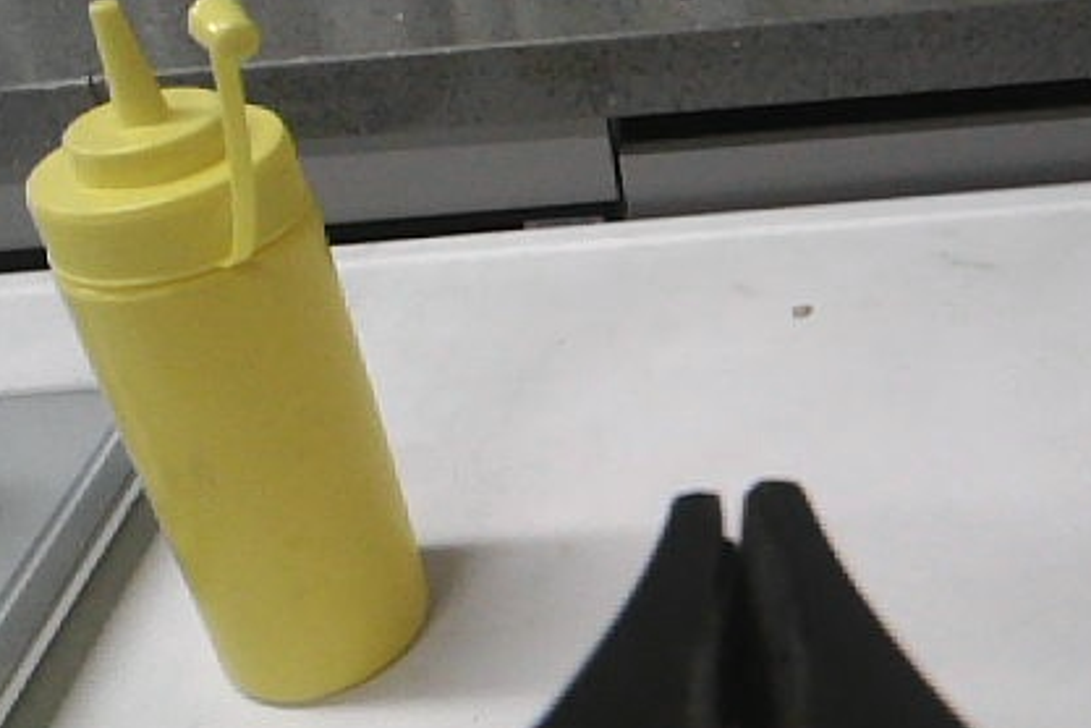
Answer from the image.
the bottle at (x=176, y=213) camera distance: 12 in
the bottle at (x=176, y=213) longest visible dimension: 8 in
